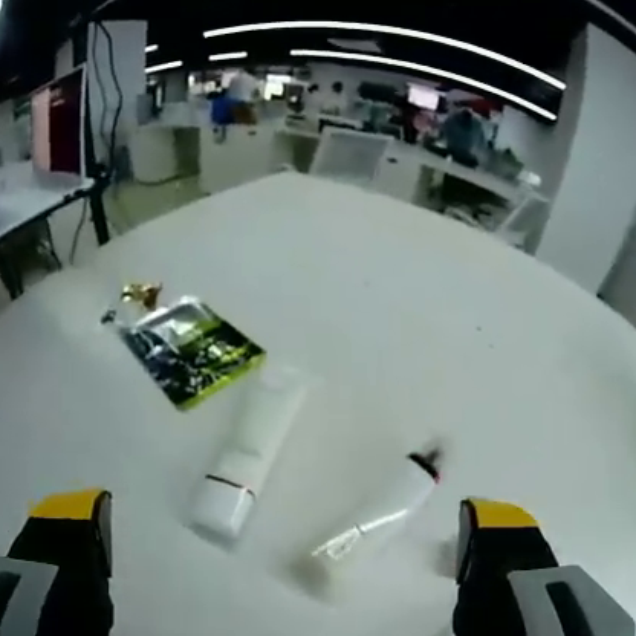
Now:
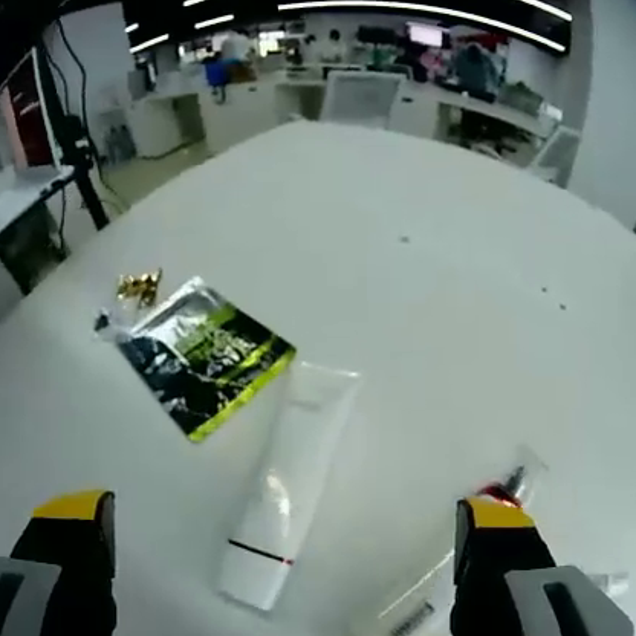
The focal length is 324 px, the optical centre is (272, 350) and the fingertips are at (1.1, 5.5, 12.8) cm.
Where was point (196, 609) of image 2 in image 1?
[173, 537]
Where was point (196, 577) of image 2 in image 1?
[174, 514]
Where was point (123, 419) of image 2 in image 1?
[120, 392]
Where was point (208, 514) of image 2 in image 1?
[187, 465]
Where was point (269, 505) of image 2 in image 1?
[240, 453]
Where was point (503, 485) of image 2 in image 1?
[423, 456]
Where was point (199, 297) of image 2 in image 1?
[193, 308]
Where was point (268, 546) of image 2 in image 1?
[238, 480]
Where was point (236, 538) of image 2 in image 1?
[212, 474]
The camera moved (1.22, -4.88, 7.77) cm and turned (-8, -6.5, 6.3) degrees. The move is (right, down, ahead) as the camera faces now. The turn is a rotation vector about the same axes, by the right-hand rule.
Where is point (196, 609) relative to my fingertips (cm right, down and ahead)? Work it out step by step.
Match in image 1: (173, 537)
Lens distortion: too large to triangulate
Estimated depth ≈ 16.5 cm
Right of the camera ≈ -5.2 cm
Down from the camera ≈ 17.7 cm
Offset = (right, down, depth) - fingertips = (-5.2, 17.7, 16.5) - (1.1, 5.5, 12.8) = (-6.3, 12.2, 3.7) cm
Between the fingers? no
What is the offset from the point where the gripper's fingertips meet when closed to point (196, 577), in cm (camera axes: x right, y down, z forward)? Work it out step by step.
Match in image 1: (174, 514)
Lens distortion: too large to triangulate
Estimated depth ≈ 18.1 cm
Right of the camera ≈ -5.3 cm
Down from the camera ≈ 15.8 cm
Offset = (right, down, depth) - fingertips = (-5.3, 15.8, 18.1) - (1.1, 5.5, 12.8) = (-6.4, 10.3, 5.3) cm
Between the fingers? no
